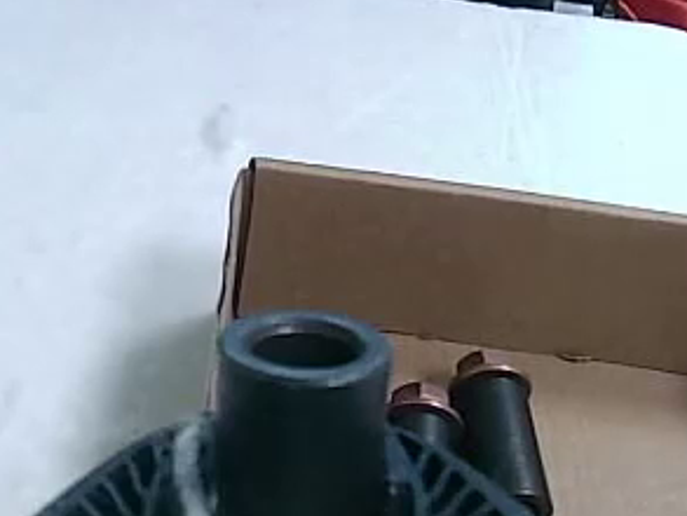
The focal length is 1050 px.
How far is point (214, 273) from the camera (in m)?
0.304
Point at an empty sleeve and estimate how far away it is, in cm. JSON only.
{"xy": [298, 404], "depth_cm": 11.3}
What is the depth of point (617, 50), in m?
0.447
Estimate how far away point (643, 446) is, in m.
0.280
